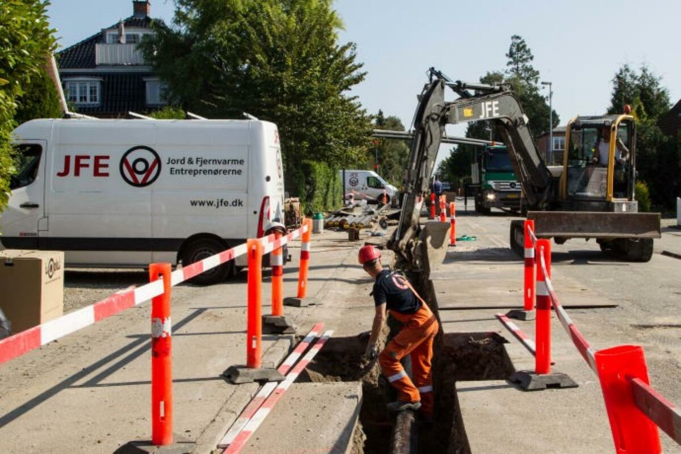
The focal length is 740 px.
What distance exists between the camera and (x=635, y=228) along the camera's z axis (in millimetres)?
14445

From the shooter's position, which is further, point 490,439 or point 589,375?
point 589,375

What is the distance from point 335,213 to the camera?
1058 inches

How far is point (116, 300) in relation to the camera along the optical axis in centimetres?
390

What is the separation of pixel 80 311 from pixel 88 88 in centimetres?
4413

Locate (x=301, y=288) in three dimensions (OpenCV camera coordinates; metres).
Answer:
(-0.52, 0.83, 9.92)

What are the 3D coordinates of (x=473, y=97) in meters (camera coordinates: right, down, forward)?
(2.71, -2.65, 15.07)

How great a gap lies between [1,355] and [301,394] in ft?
11.0

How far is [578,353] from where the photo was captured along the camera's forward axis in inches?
268

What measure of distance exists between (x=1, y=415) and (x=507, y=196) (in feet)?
91.0

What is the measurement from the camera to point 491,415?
5340 millimetres

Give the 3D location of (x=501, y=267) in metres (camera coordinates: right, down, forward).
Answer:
(3.03, 0.75, 13.83)

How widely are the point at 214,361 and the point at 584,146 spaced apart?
11.5m

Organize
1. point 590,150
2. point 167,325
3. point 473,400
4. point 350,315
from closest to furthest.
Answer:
point 167,325
point 473,400
point 350,315
point 590,150

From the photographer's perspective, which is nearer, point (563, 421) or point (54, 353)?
point (563, 421)

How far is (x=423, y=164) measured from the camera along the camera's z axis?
44.6 ft

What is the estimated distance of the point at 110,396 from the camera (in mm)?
5793

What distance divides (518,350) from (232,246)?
19.4 feet

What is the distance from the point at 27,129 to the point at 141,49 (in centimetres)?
2638

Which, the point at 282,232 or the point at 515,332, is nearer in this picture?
the point at 515,332

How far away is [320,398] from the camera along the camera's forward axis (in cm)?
585

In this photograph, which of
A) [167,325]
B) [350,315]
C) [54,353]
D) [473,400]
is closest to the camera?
[167,325]

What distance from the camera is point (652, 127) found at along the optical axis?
1489 inches
